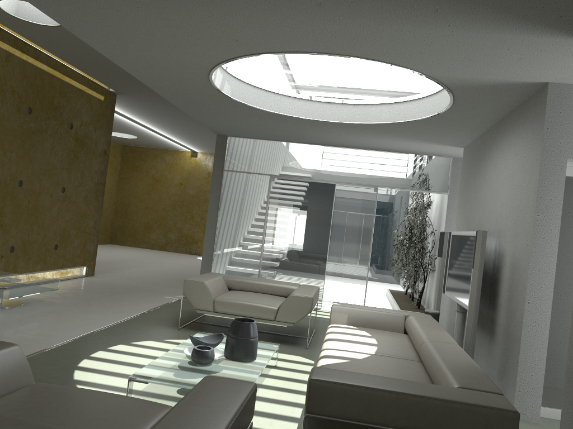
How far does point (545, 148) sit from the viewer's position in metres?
3.96

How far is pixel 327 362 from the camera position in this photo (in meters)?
3.36

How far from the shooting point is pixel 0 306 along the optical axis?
18.6ft

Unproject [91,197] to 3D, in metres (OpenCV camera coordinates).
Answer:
(-3.36, -0.29, 8.55)

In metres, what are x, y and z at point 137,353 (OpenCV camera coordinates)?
(-1.35, 1.26, 4.51)

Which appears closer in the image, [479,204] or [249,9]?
[249,9]

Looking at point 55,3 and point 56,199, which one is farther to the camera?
point 56,199

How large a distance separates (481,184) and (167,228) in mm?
11896

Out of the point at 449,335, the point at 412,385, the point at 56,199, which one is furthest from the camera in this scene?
the point at 56,199

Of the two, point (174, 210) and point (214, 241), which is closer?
point (214, 241)

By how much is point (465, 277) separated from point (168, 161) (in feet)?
41.2

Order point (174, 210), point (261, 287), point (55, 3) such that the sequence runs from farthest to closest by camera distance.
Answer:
point (174, 210) → point (261, 287) → point (55, 3)

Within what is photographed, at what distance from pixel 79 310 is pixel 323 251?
381 cm

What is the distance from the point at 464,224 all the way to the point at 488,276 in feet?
4.99

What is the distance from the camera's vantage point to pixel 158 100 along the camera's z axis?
905 centimetres

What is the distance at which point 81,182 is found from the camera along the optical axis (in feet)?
26.9

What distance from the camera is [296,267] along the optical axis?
816cm

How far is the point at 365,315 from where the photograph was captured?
16.1 feet

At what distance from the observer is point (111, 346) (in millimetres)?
4637

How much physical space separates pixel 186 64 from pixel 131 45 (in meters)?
0.54

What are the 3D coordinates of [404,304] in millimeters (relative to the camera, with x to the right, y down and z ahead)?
(2163, 1649, 9111)

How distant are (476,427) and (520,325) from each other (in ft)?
6.24

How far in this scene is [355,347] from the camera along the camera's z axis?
3912 mm
